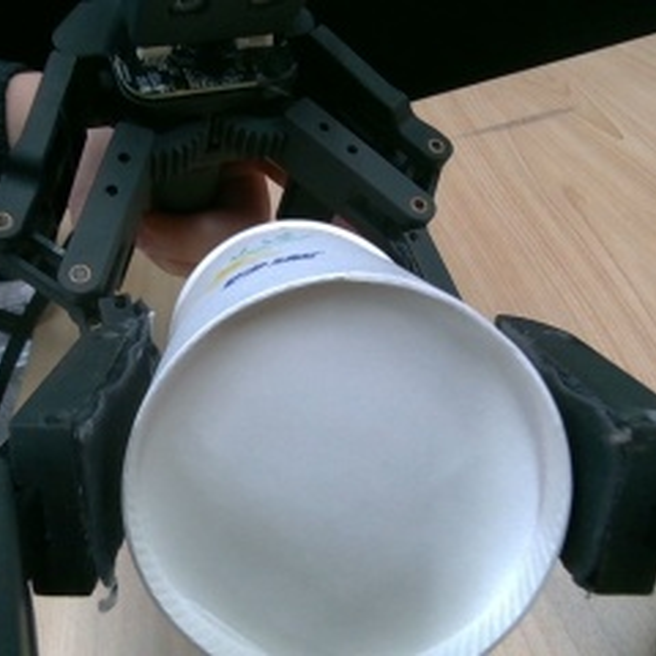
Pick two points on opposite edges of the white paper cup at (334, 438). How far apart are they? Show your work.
Physical size ≈ 5.1 cm
Edges: (132, 438), (564, 438)
Size in pixels = 564 − 132 = 432 px
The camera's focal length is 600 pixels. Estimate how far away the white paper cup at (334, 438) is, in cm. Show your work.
Depth = focal length × physical size / size in pixels = 600 × 5.1 / 432 = 7.1 cm
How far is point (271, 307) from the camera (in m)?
0.064
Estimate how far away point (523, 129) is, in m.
0.414
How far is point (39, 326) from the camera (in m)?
0.391
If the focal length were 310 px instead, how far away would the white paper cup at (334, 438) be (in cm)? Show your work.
Depth = focal length × physical size / size in pixels = 310 × 5.1 / 432 = 3.7 cm
